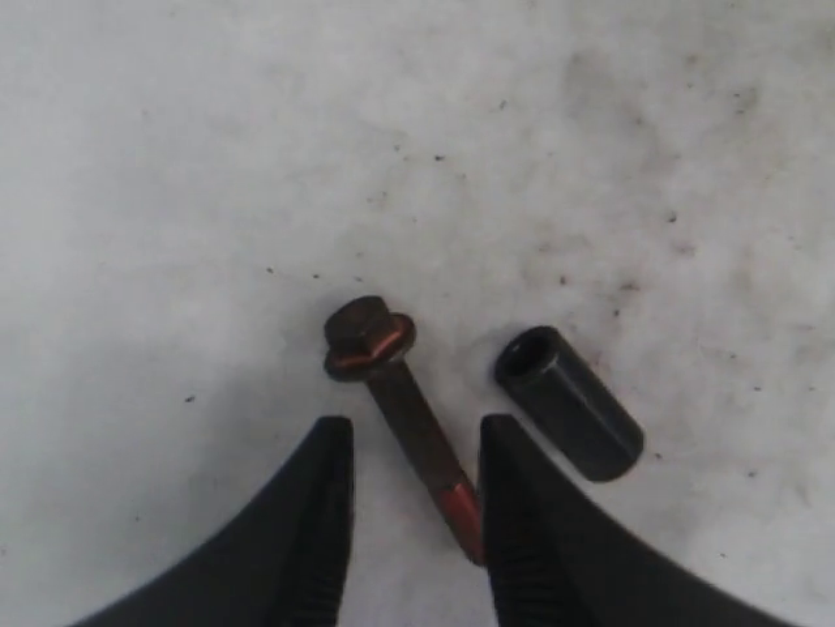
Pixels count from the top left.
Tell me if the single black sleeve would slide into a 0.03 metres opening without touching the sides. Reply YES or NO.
YES.
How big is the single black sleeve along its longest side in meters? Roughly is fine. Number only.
0.04
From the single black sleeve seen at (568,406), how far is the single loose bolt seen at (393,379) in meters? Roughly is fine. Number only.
0.04
